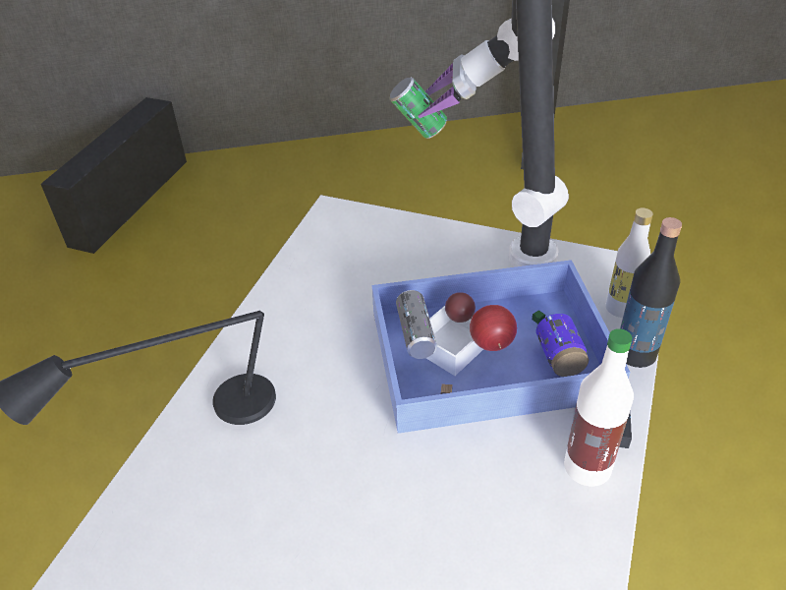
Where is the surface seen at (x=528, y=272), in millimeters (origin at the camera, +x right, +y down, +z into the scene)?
(266, -44, 1467)

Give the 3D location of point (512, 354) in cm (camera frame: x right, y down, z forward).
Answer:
(22.3, 11.1, 139.2)

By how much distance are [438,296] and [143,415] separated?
1.45 m

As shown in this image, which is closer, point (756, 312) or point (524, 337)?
point (524, 337)

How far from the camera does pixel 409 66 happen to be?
11.941ft

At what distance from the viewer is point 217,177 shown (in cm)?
355.6

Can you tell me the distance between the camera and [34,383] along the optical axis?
1.06 metres

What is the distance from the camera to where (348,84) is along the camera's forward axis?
3641mm

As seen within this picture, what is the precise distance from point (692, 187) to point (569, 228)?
26.32 inches

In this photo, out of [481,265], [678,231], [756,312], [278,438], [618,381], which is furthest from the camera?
[756,312]

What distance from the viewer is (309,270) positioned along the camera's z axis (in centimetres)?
159.0

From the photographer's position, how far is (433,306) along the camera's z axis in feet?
4.88

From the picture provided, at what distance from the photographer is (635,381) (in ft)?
4.39

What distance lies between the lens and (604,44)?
12.345ft

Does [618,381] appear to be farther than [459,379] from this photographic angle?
No

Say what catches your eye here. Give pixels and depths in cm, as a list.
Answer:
- can (416,324): 131.1 cm

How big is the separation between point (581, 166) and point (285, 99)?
1463 millimetres

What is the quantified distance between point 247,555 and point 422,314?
49.9cm
